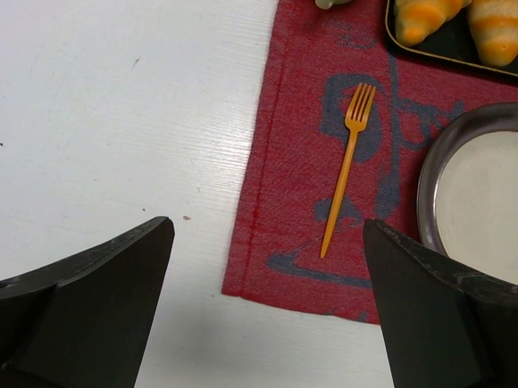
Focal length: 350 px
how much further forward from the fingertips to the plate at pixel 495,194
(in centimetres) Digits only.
14.2

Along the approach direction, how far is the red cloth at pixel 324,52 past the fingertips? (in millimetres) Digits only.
260

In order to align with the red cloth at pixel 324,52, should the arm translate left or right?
right

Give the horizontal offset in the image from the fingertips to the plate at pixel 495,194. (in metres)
right 0.229

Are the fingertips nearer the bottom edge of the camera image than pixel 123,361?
no

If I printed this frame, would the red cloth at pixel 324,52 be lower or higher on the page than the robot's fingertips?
higher

